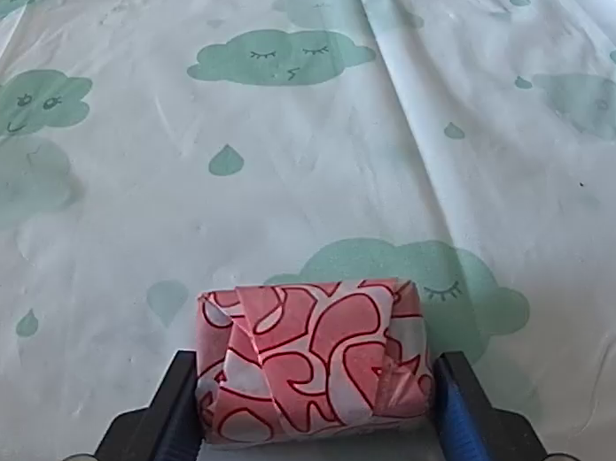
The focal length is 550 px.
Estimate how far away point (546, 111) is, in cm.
19.3
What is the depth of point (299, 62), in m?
0.211
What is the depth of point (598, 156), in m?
0.177
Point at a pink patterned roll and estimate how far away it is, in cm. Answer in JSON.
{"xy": [292, 361], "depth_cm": 10.5}
